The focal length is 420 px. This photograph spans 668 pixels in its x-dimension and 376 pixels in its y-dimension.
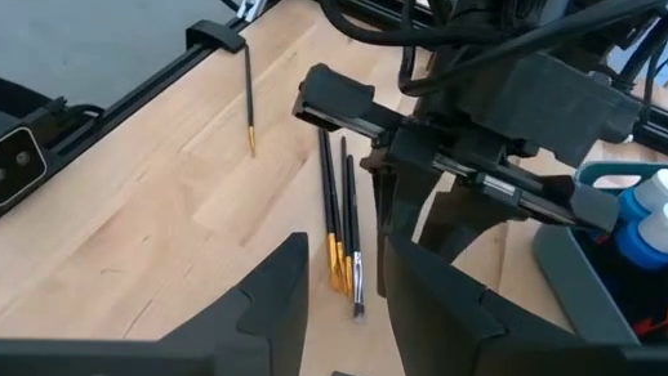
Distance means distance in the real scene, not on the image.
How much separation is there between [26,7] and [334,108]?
2071mm

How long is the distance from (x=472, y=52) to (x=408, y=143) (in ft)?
0.163

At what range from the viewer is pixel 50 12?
1.689 m

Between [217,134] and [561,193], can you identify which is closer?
[561,193]

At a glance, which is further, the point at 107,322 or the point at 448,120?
the point at 107,322

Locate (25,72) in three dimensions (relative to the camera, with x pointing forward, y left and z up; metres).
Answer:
(1.438, 1.103, 0.412)

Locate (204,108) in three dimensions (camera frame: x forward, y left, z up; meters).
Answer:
(0.374, 0.117, 0.071)

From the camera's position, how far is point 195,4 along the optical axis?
1980 mm

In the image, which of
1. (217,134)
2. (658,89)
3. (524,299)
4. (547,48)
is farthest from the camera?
(658,89)

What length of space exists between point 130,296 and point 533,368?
0.256m

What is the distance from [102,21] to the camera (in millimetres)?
1733

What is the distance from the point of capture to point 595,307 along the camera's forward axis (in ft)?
0.946

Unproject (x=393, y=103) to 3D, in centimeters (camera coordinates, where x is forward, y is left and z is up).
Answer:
(44.7, -6.2, 8.8)

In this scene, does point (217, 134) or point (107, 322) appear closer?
point (107, 322)

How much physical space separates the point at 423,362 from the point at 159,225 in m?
0.250

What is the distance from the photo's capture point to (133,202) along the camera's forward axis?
0.293 meters

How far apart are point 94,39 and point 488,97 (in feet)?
6.177

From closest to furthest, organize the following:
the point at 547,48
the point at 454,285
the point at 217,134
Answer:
the point at 454,285 < the point at 547,48 < the point at 217,134

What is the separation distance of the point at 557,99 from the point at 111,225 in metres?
0.270

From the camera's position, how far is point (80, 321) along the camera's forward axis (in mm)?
233

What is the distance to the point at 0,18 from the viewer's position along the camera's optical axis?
159.3 cm

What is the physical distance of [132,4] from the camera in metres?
1.862

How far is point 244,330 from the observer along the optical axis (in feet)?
0.193
